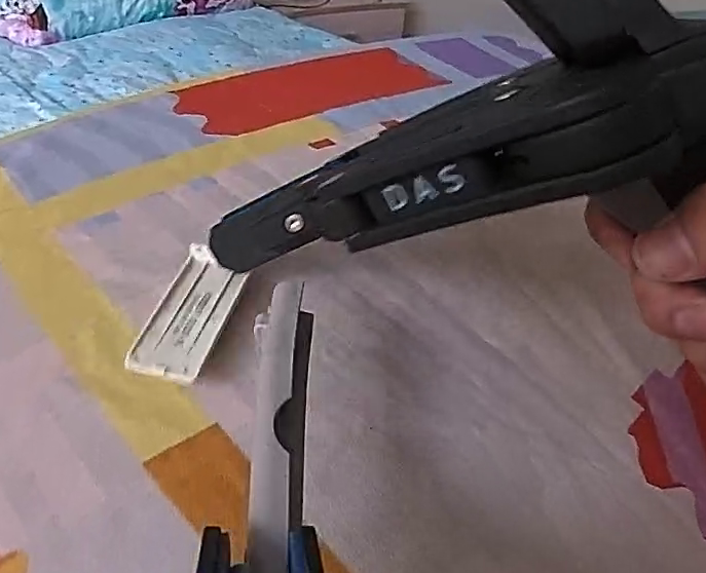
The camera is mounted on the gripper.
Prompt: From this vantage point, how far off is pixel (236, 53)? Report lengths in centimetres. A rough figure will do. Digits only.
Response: 123

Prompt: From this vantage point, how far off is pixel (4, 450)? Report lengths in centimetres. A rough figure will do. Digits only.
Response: 15

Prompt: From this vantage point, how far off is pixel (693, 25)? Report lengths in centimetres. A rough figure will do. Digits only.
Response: 11

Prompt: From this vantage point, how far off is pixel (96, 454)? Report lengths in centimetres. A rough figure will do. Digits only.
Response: 16

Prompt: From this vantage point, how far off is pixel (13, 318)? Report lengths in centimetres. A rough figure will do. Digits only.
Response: 19

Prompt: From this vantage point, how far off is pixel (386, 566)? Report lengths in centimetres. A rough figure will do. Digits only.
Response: 15

